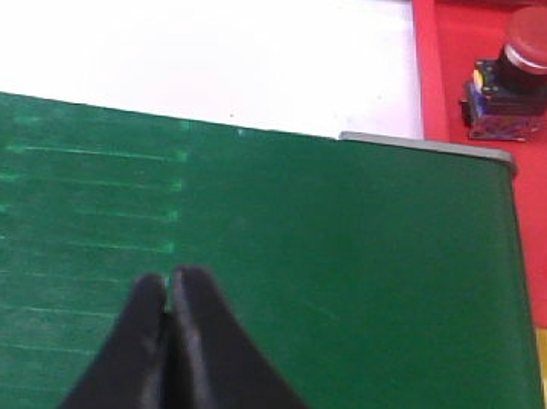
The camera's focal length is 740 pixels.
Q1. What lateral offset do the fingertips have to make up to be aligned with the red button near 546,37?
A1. right by 18.2 cm

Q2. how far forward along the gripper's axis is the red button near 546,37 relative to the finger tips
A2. 25.3 cm

